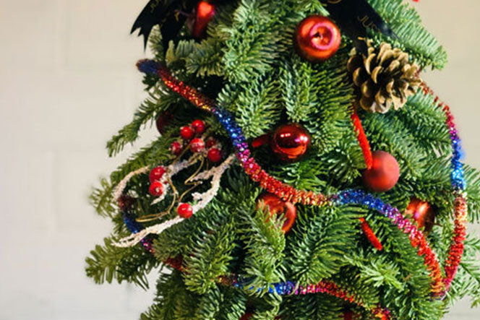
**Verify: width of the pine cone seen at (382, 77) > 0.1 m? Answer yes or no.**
no

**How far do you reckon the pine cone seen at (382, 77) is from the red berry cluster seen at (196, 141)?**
0.17 m

